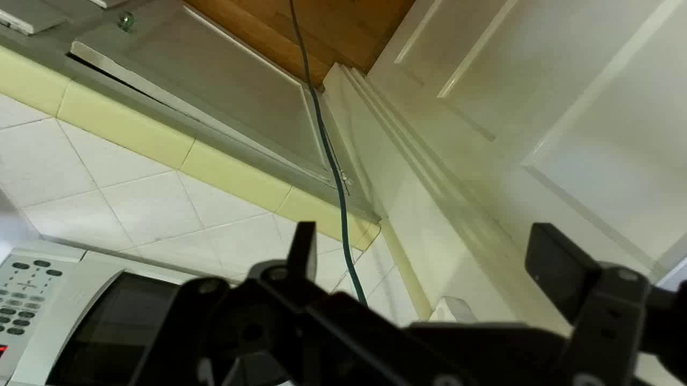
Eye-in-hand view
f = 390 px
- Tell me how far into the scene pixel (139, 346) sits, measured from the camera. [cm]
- About 50.0 cm.
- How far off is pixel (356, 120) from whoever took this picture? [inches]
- Roughly 41.0 in.
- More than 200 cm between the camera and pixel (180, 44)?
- no
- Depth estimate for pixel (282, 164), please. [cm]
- About 66.9 cm.
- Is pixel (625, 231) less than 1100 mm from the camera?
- yes
